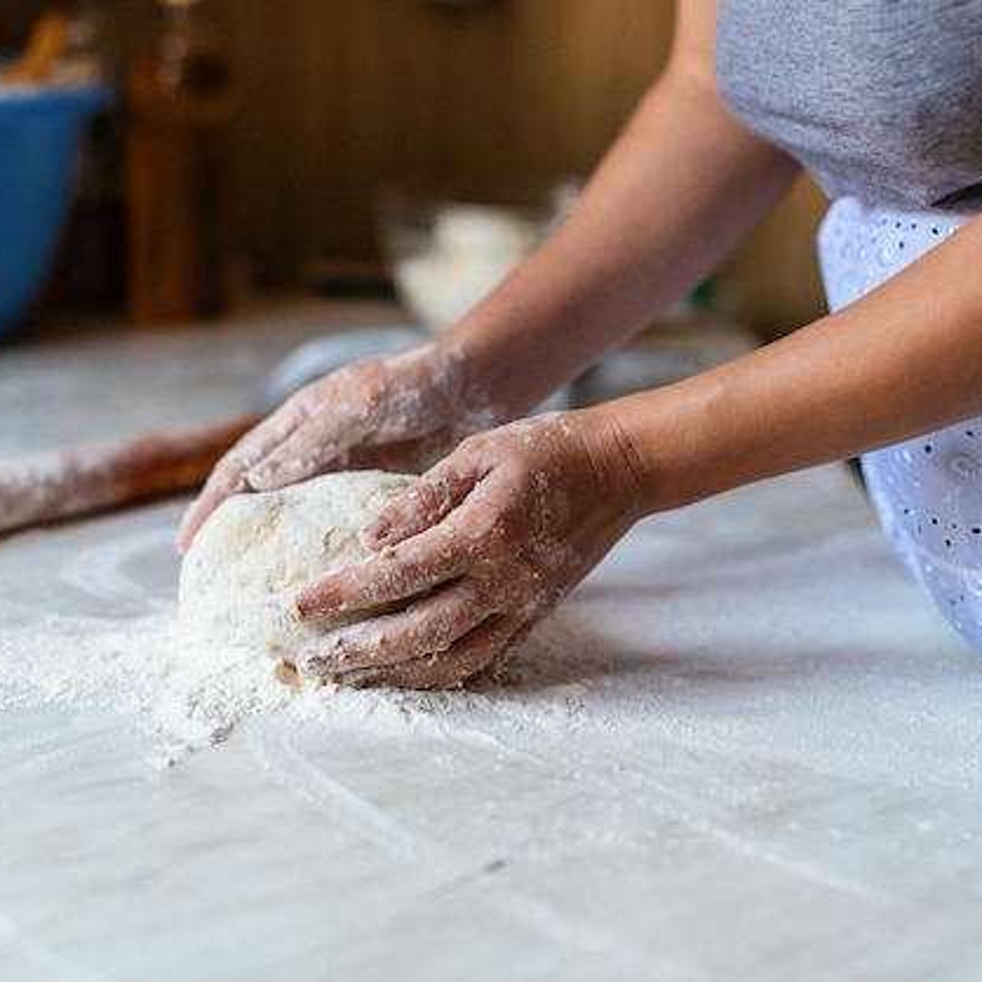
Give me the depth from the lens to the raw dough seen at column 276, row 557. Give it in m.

The camera is 1.313 m from the raw dough seen at column 276, row 557.

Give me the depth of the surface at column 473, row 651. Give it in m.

The camera is 1.274 m from the surface at column 473, row 651.

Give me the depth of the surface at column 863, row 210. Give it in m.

The camera is 1.406 m from the surface at column 863, row 210.

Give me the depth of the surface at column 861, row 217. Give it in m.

The camera is 1.408 m from the surface at column 861, row 217.

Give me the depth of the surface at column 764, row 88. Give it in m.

The camera is 1.356 m from the surface at column 764, row 88.

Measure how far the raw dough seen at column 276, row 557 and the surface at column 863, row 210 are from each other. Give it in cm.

Around 38.1 cm.

